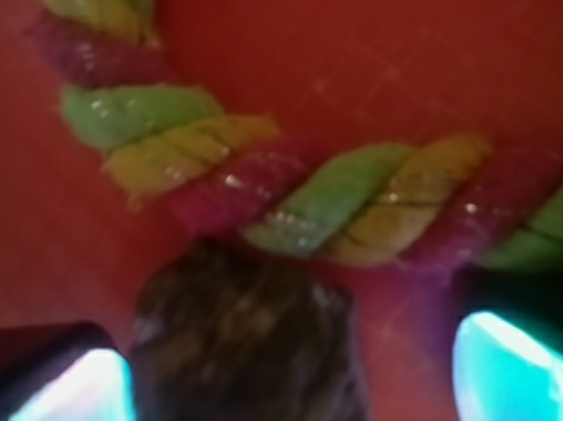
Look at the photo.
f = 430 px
Q: Checking: how far is the spot at pixel (1, 268) from my camera right now in m?
A: 0.080
Q: Report the depth value at the spot at pixel (3, 303). I need it in m.
A: 0.080
Q: Please tell me the depth of the spot at pixel (202, 69) as seen from the camera. I need it in m.
A: 0.069
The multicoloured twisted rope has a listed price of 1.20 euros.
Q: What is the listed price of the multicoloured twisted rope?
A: 1.20 euros
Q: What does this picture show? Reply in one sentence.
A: It shows a blurry close-up of a colourful twisted rope and a dark brown lump on a red surface, with a gripper's bright tips at the edges.
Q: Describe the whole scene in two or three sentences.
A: A thick twisted rope with green, yellow and pink strands curves across a red surface. Below it is a blurry, dark brown, rough-looking lump. Bright cyan gripper tips with dark parts show at the lower left and right edges.
Q: Is the spot at pixel (19, 100) further back in the scene than the rock @ (252, 365)?
A: Yep
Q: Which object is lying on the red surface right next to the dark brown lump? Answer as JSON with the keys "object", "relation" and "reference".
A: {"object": "multicoloured twisted rope", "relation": "next to", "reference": "dark brown lump"}
